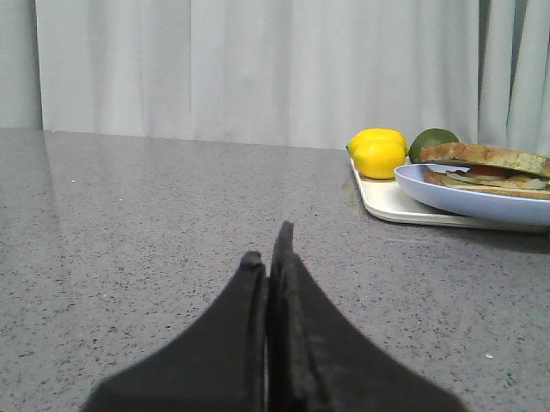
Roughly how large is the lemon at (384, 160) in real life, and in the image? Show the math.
Real span ≈ 6.8 cm
Edge pixels: (354, 154), (403, 164)
Apparent span = √((403 - 354)² + (164 - 154)²) = 50 px
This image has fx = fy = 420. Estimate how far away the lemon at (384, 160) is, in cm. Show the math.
Distance from the camera = focal length · real span / apparent span = 420 · 6.8 / 50 = 57.1 cm
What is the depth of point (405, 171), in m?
0.541
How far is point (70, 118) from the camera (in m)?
0.813
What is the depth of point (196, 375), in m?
0.061
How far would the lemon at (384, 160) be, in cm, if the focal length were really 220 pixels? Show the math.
Distance from the camera = focal length · real span / apparent span = 220 · 6.8 / 50 = 29.9 cm
